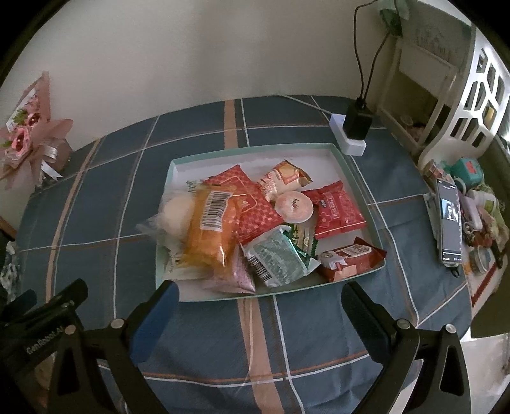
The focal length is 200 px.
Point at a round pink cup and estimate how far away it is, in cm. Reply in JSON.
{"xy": [293, 207], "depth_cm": 24.2}
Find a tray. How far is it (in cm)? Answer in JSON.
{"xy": [255, 151], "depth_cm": 31.6}
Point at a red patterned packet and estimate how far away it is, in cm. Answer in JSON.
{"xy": [255, 210], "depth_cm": 23.5}
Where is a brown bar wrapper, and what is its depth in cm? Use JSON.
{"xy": [351, 255], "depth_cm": 20.7}
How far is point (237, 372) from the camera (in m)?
0.179
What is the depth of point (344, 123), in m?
0.329
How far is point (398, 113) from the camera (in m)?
0.473
